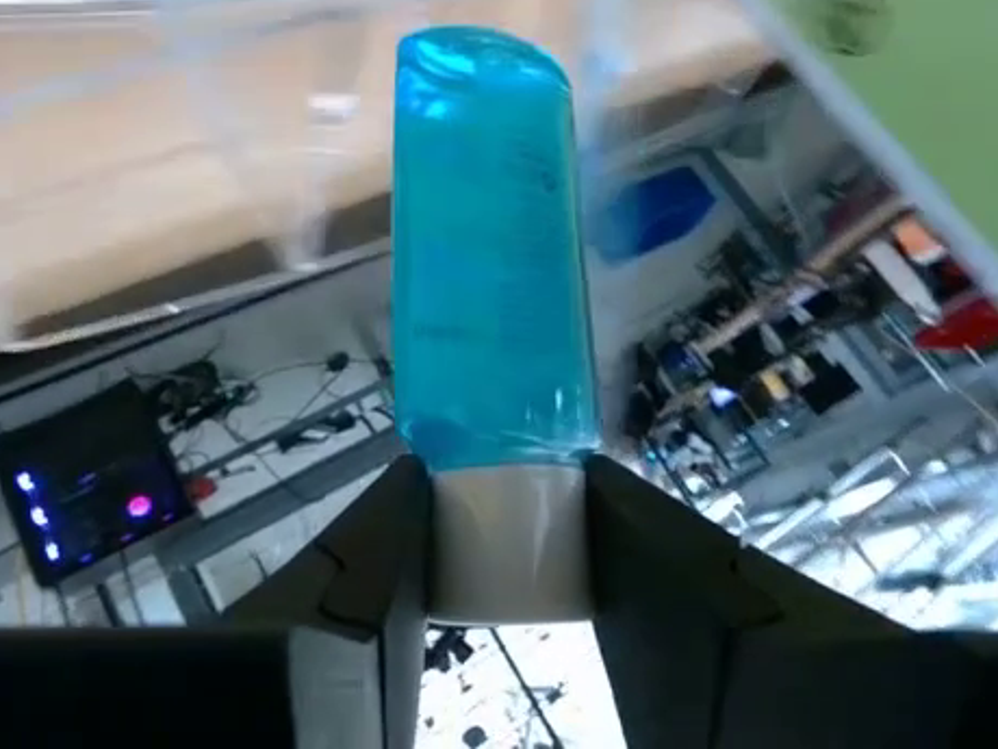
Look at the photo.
Need to align with the small blue tube at (484, 252): what's my horizontal and vertical correction? Left: 0.004 meters and up: 0.036 meters.
How far does the camera sit from the small blue tube at (484, 252)? Approx. 0.096 meters.
